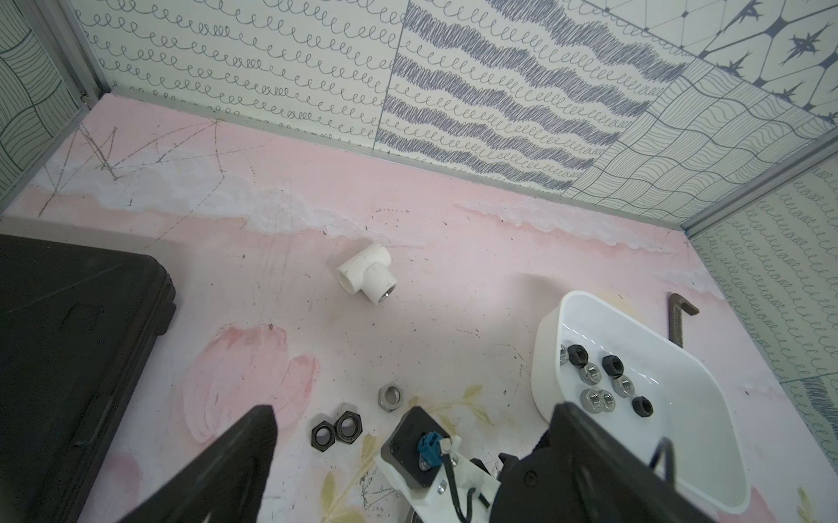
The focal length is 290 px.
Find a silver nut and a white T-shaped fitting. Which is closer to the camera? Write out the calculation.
Silver nut: pixel (391, 395), depth ≈ 30.1 cm
White T-shaped fitting: pixel (365, 275), depth ≈ 33.3 cm
Comparison: 30.1 < 33.3
Closer: silver nut
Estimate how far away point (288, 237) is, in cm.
35.9
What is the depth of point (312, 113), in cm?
45.8
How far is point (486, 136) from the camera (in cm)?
50.1
